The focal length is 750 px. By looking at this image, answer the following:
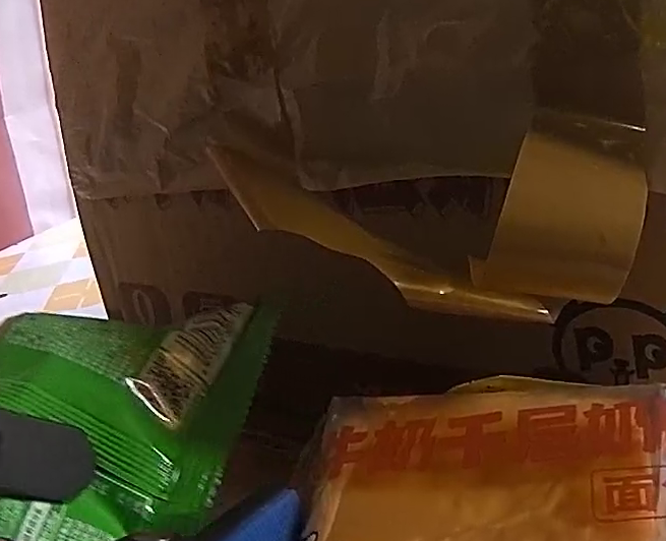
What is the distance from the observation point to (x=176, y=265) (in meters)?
0.29

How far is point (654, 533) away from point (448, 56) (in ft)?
0.43

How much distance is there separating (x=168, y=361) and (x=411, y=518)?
10.1cm

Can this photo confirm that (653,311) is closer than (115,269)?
Yes

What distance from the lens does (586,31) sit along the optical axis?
16.9 centimetres

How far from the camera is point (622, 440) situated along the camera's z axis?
0.13 metres

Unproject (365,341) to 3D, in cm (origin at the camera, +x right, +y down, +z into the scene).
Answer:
(1.1, 2.3, 25.1)

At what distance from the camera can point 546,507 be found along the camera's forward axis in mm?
118

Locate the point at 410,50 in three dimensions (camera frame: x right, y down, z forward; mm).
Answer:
(19, -59, 198)

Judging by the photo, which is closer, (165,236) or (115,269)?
(165,236)

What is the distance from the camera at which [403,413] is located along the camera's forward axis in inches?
5.87

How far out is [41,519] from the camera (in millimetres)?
168

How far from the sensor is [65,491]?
6.67 inches

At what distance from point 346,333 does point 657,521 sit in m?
0.15

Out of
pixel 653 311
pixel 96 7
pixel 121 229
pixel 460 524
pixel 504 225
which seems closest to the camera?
pixel 460 524

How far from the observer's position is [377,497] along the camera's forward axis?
0.13 m

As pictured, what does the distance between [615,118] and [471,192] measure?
46 millimetres

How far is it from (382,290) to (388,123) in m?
0.06

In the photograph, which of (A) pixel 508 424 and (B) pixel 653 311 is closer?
(A) pixel 508 424

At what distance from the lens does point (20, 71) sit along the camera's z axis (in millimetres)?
672

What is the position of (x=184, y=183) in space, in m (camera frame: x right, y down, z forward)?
(-0.054, -0.031, 0.270)

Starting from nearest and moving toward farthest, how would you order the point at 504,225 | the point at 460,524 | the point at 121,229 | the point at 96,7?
the point at 460,524
the point at 504,225
the point at 96,7
the point at 121,229

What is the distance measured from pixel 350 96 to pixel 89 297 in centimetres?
31.8
